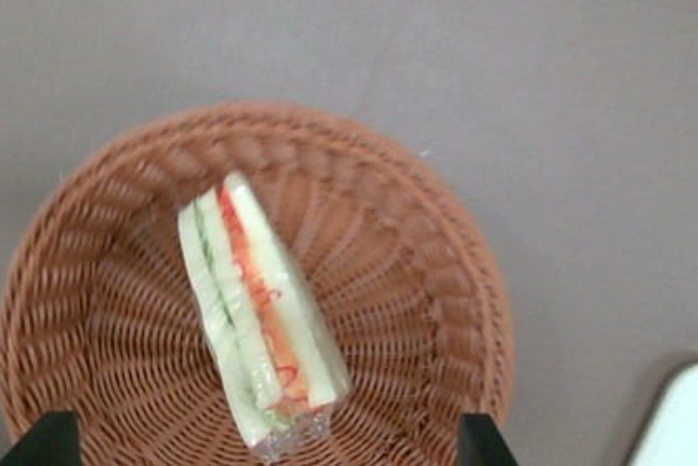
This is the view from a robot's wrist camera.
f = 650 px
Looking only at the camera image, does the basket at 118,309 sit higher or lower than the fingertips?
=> The basket at 118,309 is higher in the camera image.
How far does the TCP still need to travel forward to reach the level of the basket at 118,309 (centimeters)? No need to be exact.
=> 23 centimeters along the approach axis.
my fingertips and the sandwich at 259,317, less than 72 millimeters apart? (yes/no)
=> no
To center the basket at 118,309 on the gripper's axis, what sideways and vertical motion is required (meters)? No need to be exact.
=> Move the gripper 0.11 meters left and 0.04 meters down.
